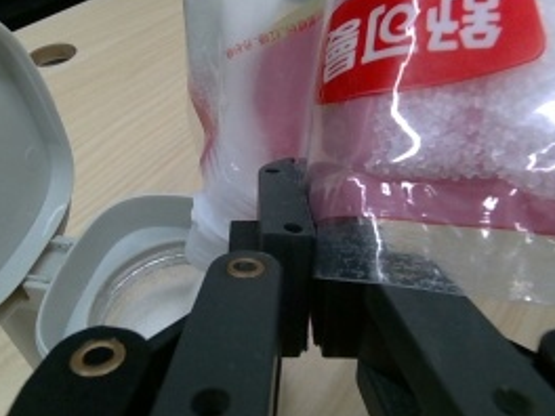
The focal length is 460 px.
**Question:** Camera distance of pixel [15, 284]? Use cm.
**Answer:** Approximately 14.1 centimetres

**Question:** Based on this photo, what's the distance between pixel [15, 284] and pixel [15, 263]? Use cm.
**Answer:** Approximately 0.8 centimetres

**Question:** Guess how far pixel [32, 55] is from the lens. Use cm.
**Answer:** Approximately 45.8 centimetres

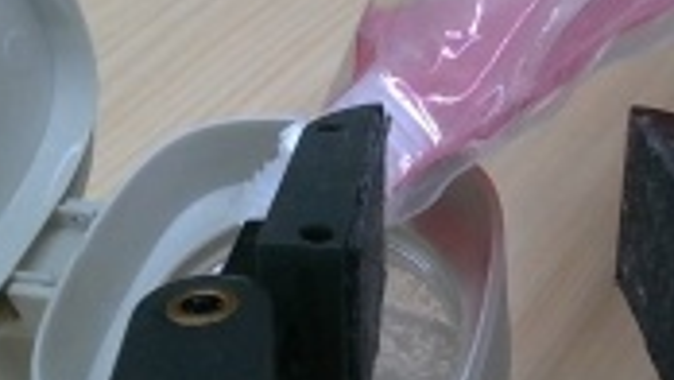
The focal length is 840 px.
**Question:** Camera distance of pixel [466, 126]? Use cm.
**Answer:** Approximately 12.5 centimetres

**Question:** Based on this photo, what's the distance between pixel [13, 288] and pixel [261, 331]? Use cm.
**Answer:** Approximately 9.3 centimetres

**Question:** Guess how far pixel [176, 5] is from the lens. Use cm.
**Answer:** Approximately 38.6 centimetres

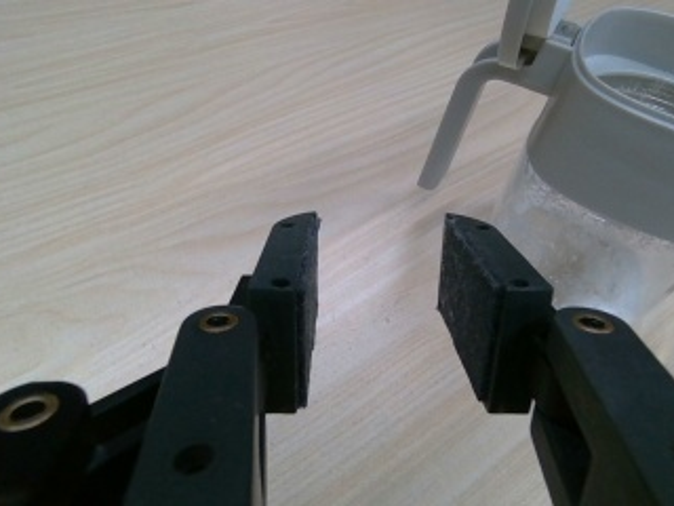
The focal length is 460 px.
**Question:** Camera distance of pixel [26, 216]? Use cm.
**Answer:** Approximately 21.7 centimetres

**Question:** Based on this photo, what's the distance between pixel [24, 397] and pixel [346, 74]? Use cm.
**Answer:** Approximately 29.0 centimetres

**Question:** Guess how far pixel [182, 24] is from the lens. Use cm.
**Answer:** Approximately 33.8 centimetres

